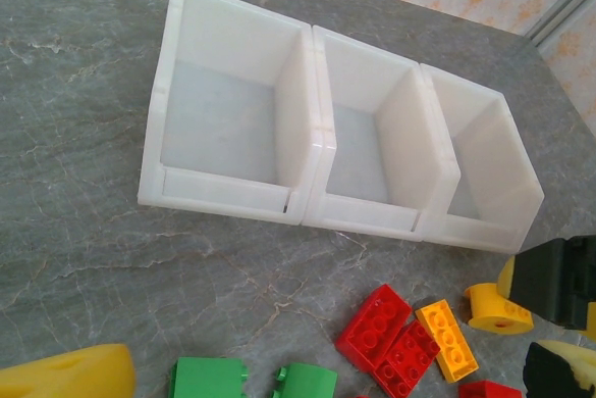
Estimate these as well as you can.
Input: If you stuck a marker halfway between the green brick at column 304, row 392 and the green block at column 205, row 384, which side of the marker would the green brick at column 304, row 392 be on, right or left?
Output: Right
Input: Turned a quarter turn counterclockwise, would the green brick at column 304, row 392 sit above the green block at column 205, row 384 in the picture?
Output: Yes
